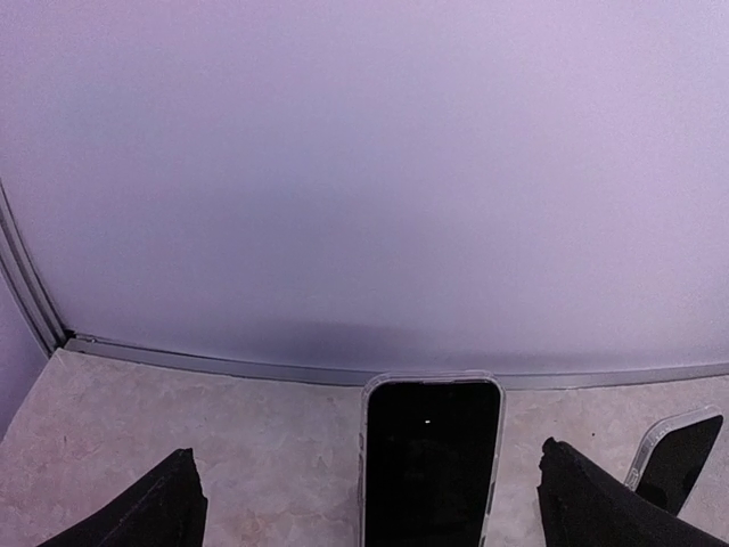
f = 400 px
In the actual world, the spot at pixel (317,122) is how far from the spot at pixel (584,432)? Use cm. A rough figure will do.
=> Approximately 38 cm.
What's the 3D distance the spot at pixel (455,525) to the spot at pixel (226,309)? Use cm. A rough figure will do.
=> The distance is about 29 cm.
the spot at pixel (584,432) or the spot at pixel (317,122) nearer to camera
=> I'd say the spot at pixel (317,122).
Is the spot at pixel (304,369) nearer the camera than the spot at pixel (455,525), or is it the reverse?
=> The spot at pixel (455,525), it seems.
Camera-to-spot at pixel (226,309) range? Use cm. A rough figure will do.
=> It's 39 cm away.
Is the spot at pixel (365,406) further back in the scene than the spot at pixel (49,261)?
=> no
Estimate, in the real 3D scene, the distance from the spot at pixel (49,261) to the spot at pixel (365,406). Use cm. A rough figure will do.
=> About 42 cm, straight-line.
